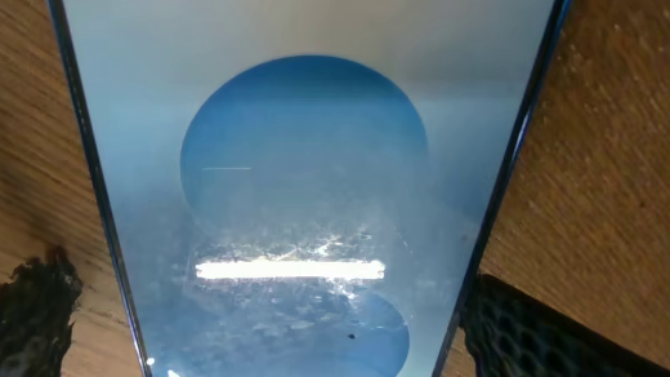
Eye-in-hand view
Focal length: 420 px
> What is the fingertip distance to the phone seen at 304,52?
Estimated at 5.7 centimetres.
